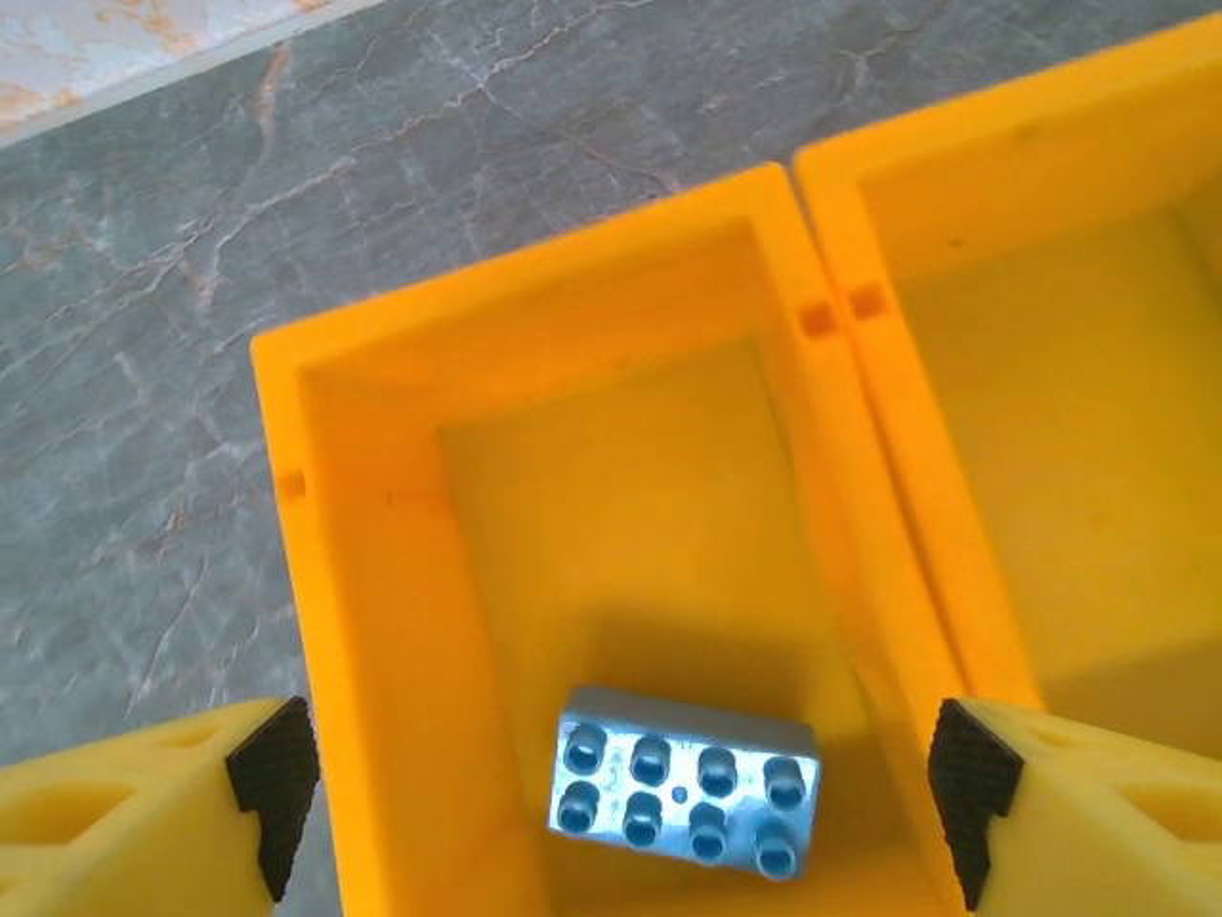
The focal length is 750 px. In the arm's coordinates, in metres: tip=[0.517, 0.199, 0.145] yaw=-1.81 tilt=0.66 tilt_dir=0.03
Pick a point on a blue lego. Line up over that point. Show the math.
Blue lego: at (678, 780)
Going straight down, the gripper lands at: (708, 652)
Gap right in the image ≈ -0.006 m
Gap up in the image ≈ -0.028 m
Image right, in the arm's axes = (cos(yaw), sin(yaw)) = (cos(-1.81), sin(-1.81)) = (-0.237, -0.972)
Image up, in the arm's axes = (-sin(yaw), cos(yaw)) = (0.972, -0.237)
Move = gap right × image right + gap up × image up = -0.006 × (-0.237, -0.972) + (-0.028) × (0.972, -0.237) = (-0.026, 0.012) m
Goal = tip + move = (0.517, 0.199) + (-0.026, 0.012) = (0.491, 0.211) m
Distance to move = √((-0.026)² + 0.012²) = 0.029 m
Already lined up (within 0.02 m)? 0.029 ≥ 0.02, so no
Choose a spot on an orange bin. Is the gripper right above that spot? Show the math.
Orange bin: at (371, 575)
Going straight down, the gripper lands at: (708, 652)
Gap right in the image ≈ -0.068 m
Gap up in the image ≈ 0.021 m
Image right, in the arm's axes = (cos(yaw), sin(yaw)) = (cos(-1.81), sin(-1.81)) = (-0.237, -0.972)
Image up, in the arm's axes = (-sin(yaw), cos(yaw)) = (0.972, -0.237)
Move = gap right × image right + gap up × image up = -0.068 × (-0.237, -0.972) + 0.021 × (0.972, -0.237) = (0.037, 0.061) m
Goal = tip + move = (0.517, 0.199) + (0.037, 0.061) = (0.554, 0.260) m
Distance to move = √(0.037² + 0.061²) = 0.071 m
Lined up (within 0.02 m)? 0.071 ≥ 0.02, so no
